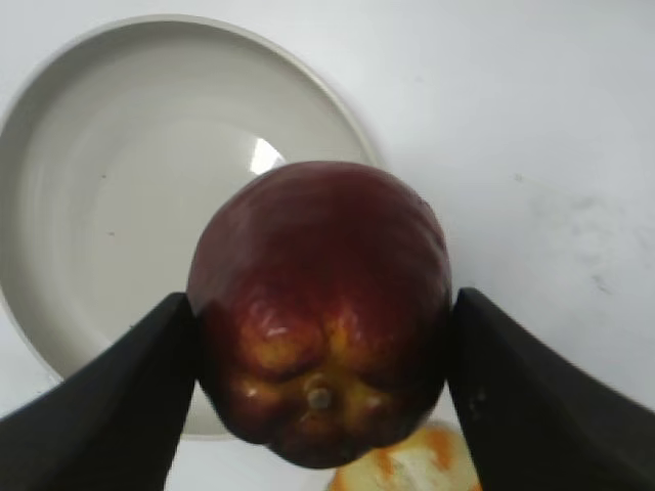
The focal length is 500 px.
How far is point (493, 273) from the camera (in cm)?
25.2
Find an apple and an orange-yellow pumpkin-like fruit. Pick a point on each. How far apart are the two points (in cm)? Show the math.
Apple: at (322, 308), depth ≈ 9.6 cm
Orange-yellow pumpkin-like fruit: at (409, 474), depth ≈ 25.2 cm
Difference across the image ≈ 11.5 cm
Depth difference = 25.2 - 9.6 = 15.6 cm
Total distance = sqrt(difference across the image^2 + depth difference^2) = sqrt(11.5^2 + 15.6^2) = 19.4 cm
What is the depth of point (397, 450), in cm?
26.0
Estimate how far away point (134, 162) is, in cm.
25.8
